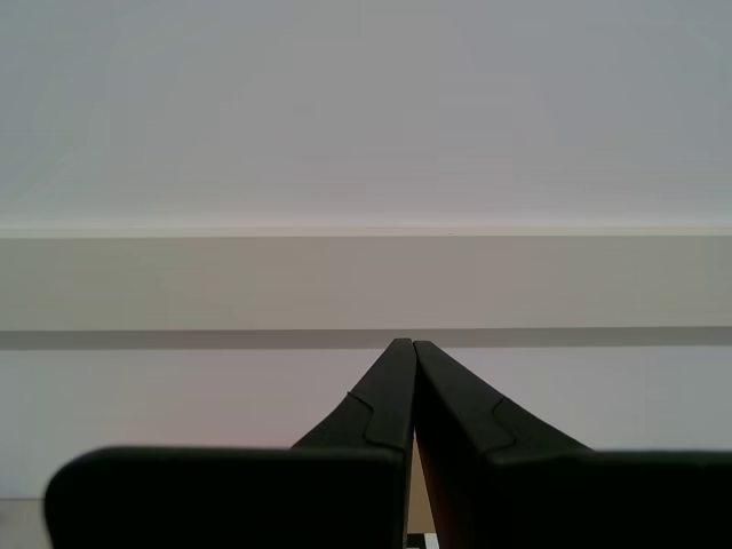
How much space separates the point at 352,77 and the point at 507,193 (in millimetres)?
152

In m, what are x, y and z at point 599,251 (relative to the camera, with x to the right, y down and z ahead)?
(0.192, -0.022, 0.374)

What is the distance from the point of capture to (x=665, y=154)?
13.75 inches

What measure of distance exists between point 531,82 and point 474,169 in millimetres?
76

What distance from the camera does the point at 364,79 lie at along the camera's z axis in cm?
33.3

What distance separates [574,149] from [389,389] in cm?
33.6

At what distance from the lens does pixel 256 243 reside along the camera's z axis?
37.6 cm

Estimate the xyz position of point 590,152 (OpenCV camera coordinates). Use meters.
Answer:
(0.172, -0.098, 0.349)

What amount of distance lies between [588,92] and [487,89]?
0.253 feet

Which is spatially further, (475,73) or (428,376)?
(475,73)

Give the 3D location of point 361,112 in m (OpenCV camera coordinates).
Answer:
(-0.009, -0.126, 0.341)

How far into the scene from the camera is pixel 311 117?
342mm

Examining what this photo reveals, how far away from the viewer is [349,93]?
33.6 centimetres

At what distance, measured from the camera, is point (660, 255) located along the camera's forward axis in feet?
1.245

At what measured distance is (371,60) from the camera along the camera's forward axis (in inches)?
12.94

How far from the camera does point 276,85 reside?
335 mm

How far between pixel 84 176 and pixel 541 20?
1.234ft

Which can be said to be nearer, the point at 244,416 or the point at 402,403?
the point at 402,403

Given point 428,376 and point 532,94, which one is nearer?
point 428,376

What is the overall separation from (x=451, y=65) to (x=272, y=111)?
5.50 inches

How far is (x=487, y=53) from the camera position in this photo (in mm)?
326
